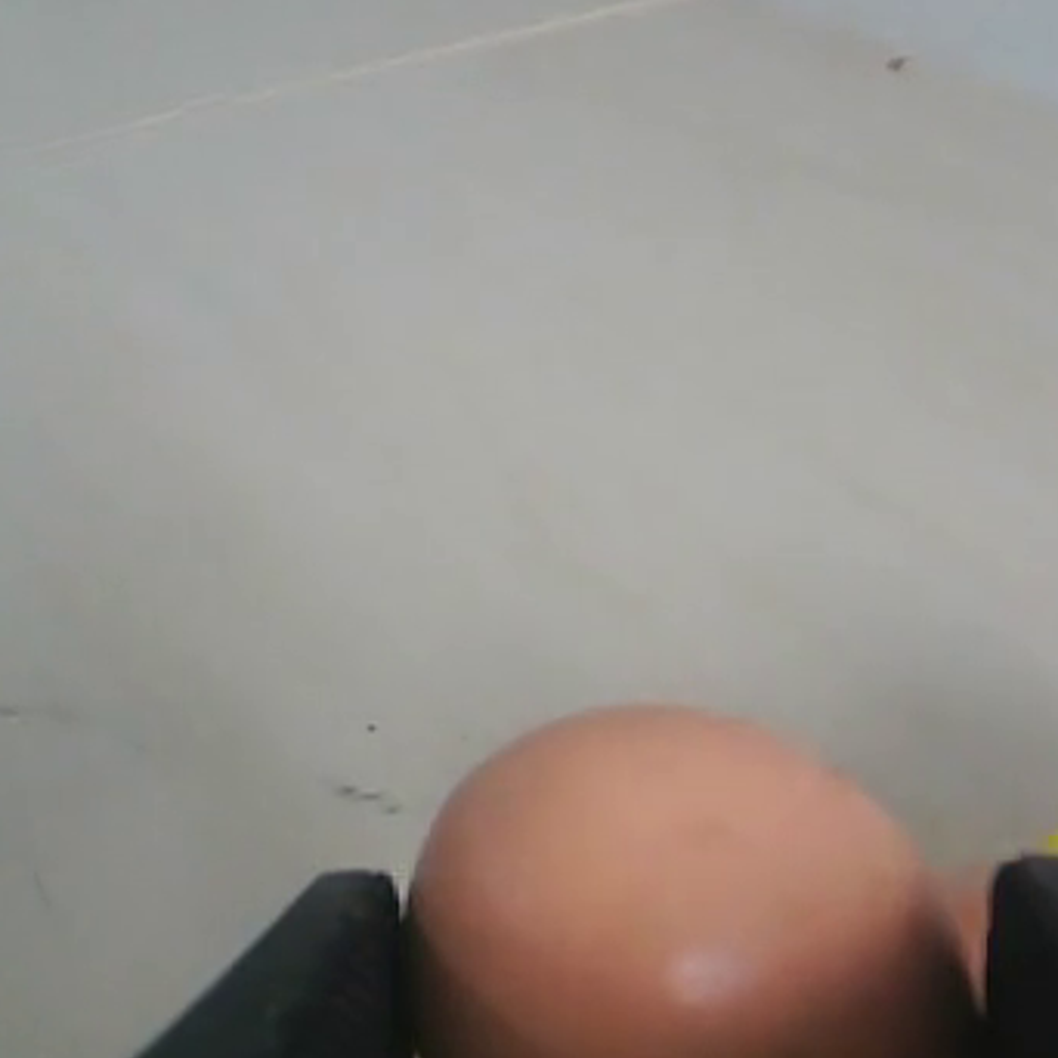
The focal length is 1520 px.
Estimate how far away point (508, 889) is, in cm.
10.8
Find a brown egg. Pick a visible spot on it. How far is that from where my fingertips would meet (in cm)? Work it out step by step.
Where the fingertips would meet: pixel (691, 980), depth ≈ 12.0 cm
Brown egg: pixel (694, 1000), depth ≈ 10.2 cm
Forward = object depth - fingertip depth = 10.2 - 12.0 = -1.8 cm
Right of the fingertips ≈ 0.0 cm
Down from the fingertips ≈ -0.4 cm
Straight-line distance = √(forward² + right² + down²) = √((-1.8)² + 0.0² + (-0.4)²) = 1.8 cm
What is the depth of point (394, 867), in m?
0.275
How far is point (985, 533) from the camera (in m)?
0.350
